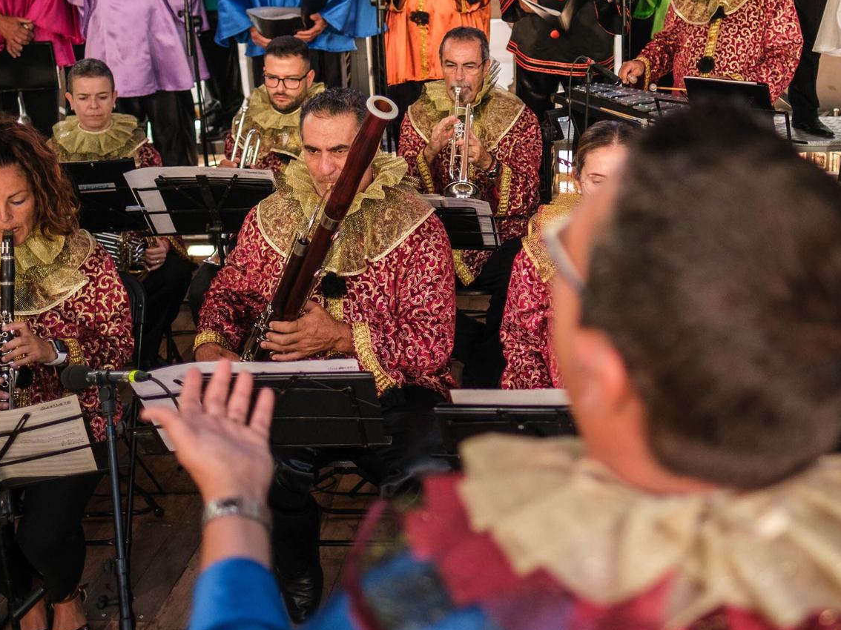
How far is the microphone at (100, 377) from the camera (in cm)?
251.6
